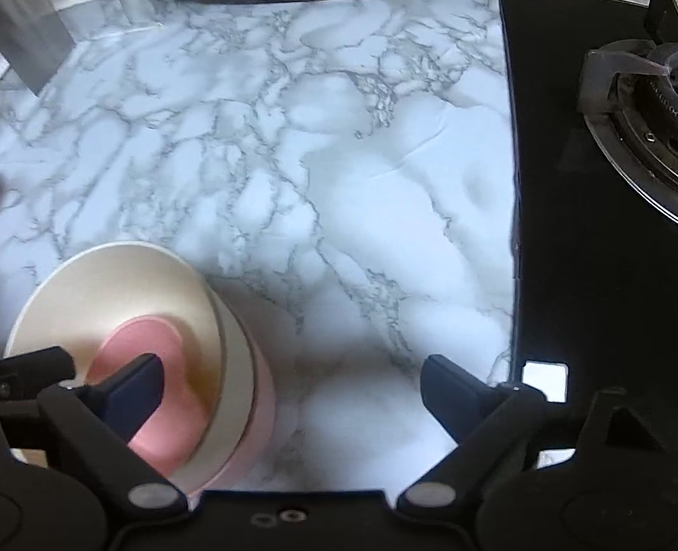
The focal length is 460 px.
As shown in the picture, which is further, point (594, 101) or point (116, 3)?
point (116, 3)

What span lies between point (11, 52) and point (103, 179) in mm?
227

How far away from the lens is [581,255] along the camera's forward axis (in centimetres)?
24.5

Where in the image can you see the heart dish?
(159, 345)

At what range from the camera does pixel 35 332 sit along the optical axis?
0.597 feet

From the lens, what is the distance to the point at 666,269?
9.08 inches

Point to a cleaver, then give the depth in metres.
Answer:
(14, 10), 0.351 metres

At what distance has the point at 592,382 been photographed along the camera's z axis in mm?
212

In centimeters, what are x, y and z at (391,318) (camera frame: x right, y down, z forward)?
(2.9, 2.3, 25.3)

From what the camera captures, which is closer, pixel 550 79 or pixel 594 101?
pixel 594 101

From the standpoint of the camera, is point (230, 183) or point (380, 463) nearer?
point (380, 463)

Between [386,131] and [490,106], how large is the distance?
0.264ft

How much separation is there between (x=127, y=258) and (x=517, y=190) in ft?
0.732

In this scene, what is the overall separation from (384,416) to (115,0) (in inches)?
18.75

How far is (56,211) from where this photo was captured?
0.328 m

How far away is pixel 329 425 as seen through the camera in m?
0.231

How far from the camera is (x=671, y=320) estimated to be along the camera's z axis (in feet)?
0.712

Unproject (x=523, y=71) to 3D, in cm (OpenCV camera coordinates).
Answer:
(14.5, -15.2, 31.6)

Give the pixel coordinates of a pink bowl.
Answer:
(264, 401)

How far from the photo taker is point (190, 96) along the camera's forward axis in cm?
36.1
